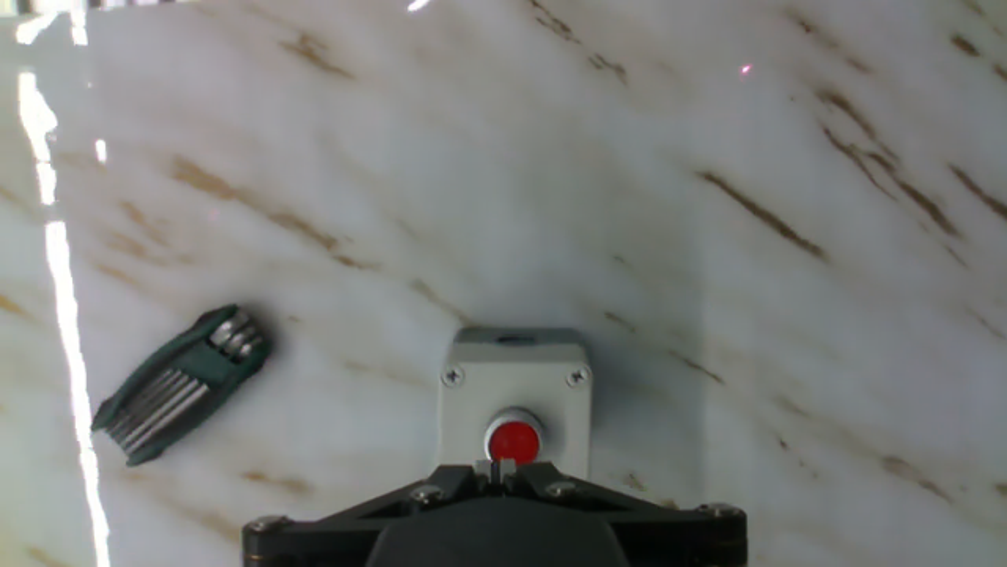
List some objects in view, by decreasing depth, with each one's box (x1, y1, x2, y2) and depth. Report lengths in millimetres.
- green folding hex key set: [93, 306, 272, 466]; 405 mm
- gray box with red button: [437, 328, 593, 477]; 339 mm

